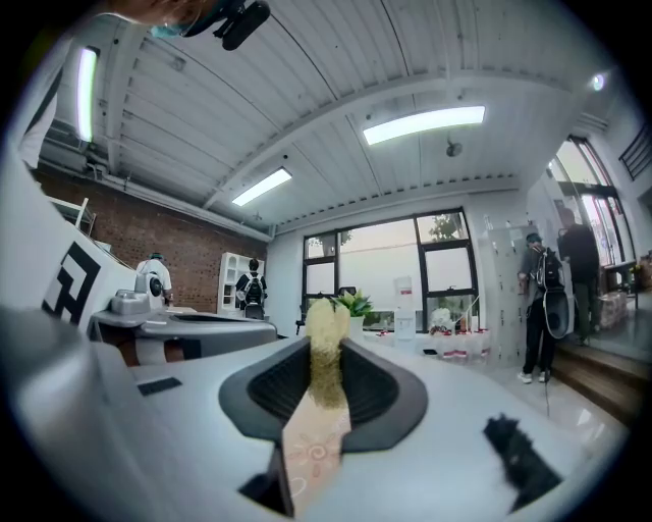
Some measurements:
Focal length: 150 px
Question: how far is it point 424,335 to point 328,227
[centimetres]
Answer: 299.8cm.

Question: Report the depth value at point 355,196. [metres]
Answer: 2.879m.

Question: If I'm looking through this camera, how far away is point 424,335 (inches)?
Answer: 85.7in.

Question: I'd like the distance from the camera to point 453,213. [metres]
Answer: 2.448m.

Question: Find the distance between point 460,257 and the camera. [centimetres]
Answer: 227.9cm.

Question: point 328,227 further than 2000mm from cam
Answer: Yes.

